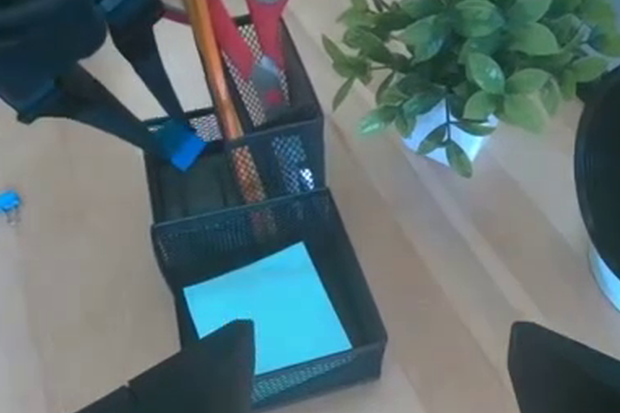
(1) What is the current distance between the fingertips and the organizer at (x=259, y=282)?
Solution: 212 millimeters
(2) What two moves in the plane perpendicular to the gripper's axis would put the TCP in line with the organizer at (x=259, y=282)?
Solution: left by 58 millimeters and down by 64 millimeters
